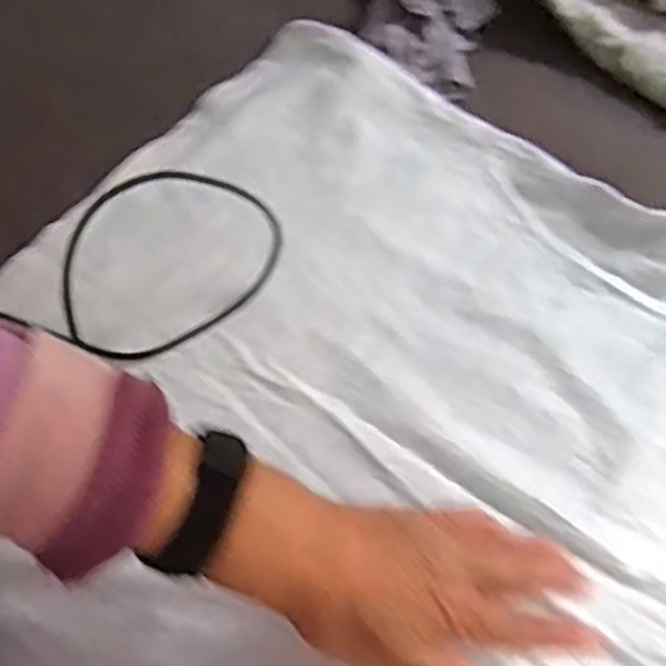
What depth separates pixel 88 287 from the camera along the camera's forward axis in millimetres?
553

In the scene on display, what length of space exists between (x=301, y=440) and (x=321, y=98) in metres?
0.286

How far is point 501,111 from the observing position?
0.666 meters

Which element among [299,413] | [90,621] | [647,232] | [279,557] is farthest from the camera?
[647,232]

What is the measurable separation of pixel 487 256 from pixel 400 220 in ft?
0.216

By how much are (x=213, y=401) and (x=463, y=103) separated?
32.3cm

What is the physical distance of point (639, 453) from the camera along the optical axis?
0.508m

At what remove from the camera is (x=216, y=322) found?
1.794ft

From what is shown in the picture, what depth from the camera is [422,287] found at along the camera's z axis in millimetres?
563

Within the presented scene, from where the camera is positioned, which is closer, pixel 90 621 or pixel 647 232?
pixel 90 621

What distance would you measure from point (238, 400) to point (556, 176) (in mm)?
282

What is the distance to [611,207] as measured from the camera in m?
0.583

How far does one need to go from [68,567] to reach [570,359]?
34.7 cm

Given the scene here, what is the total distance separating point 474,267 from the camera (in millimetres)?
572

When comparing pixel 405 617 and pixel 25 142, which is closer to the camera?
pixel 405 617

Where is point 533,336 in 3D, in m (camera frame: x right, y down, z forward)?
(0.132, 0.003, 0.547)

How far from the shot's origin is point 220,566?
33.6cm

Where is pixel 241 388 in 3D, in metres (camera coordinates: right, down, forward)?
(-0.058, 0.035, 0.524)

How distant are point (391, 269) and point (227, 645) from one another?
0.265m

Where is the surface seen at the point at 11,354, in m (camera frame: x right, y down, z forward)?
(-0.118, 0.008, 0.301)

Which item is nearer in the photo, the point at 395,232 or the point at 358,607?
the point at 358,607

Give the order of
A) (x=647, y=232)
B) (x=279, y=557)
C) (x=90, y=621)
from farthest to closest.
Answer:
1. (x=647, y=232)
2. (x=90, y=621)
3. (x=279, y=557)

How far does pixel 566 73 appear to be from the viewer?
0.687m
